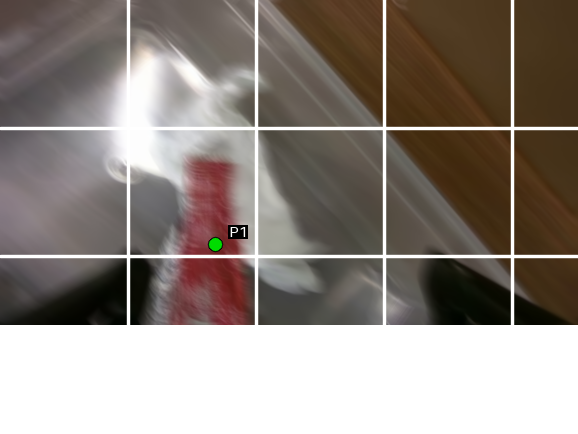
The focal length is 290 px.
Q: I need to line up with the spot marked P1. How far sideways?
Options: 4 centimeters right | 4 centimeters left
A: 4 centimeters left
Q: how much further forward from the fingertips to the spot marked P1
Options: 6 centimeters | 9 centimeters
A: 6 centimeters
